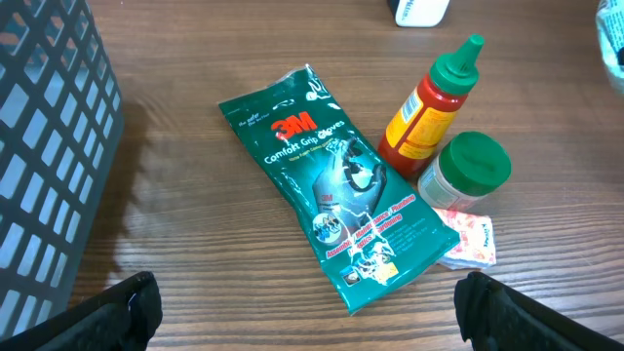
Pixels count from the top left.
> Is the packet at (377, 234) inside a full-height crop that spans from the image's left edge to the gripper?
no
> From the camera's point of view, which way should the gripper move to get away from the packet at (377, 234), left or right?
left
